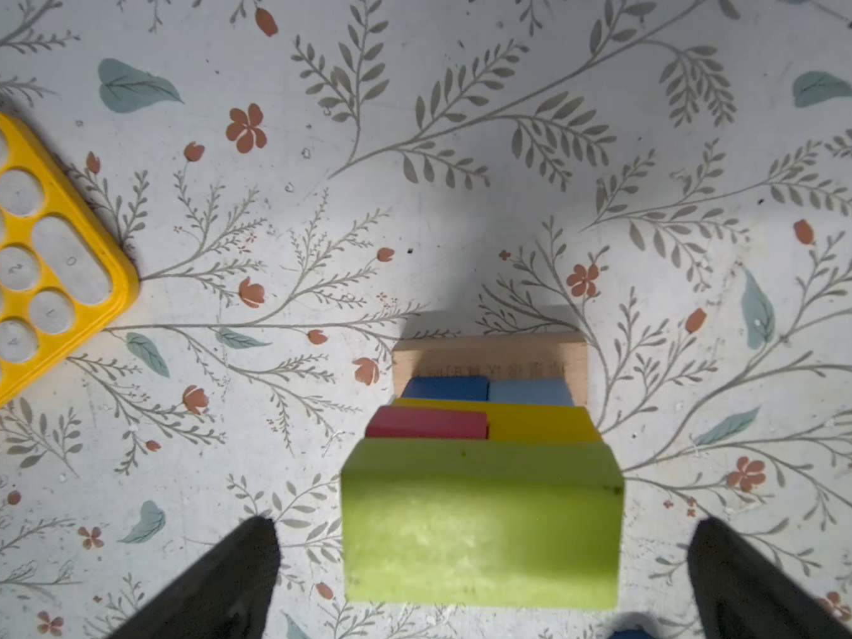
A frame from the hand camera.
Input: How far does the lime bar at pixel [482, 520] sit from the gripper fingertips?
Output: Approximately 0.3 inches
